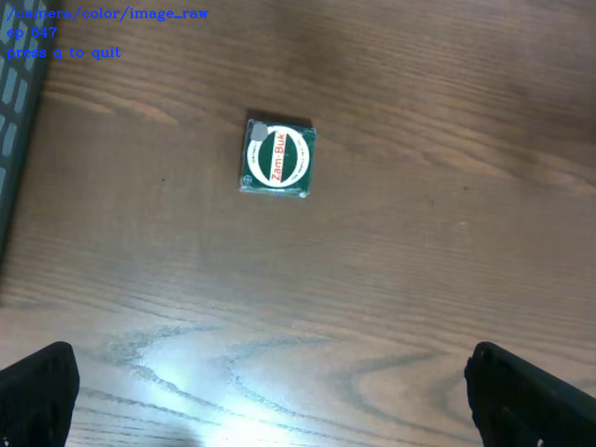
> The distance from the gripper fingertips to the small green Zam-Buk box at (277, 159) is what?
Close to 283 millimetres.
